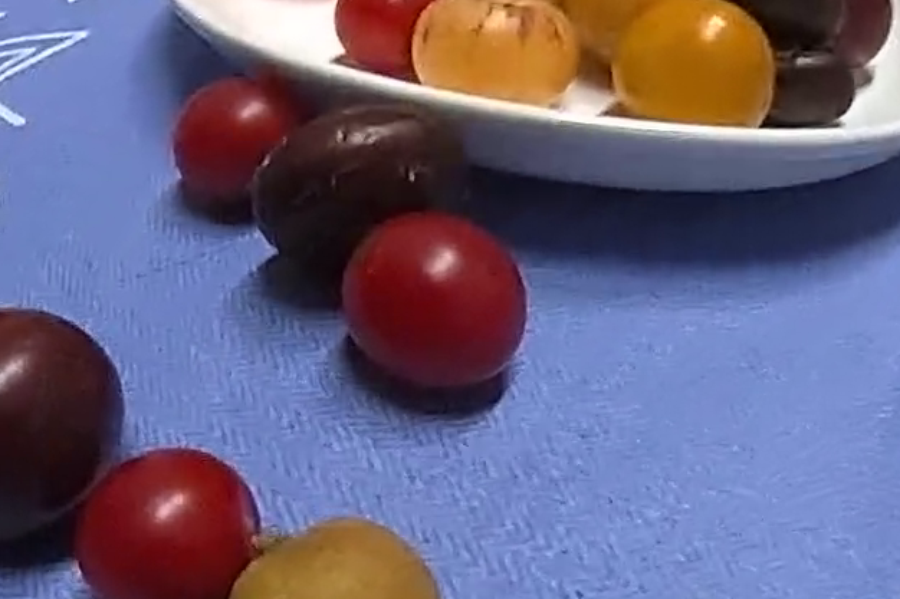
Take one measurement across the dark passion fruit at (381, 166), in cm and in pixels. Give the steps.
True span ≈ 4.1 cm
Endpoints: (267, 241), (447, 123)
Apparent span = sqrt((447 - 267)^2 + (241 - 123)^2) = 215 px
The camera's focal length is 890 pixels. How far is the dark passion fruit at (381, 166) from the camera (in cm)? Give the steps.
Distance from the camera = focal length * true span / apparent span = 890 * 4.1 / 215 = 17.0 cm
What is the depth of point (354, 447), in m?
0.155
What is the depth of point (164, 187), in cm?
20.8
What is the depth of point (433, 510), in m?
0.147
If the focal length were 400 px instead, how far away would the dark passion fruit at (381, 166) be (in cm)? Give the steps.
Distance from the camera = focal length * true span / apparent span = 400 * 4.1 / 215 = 7.6 cm
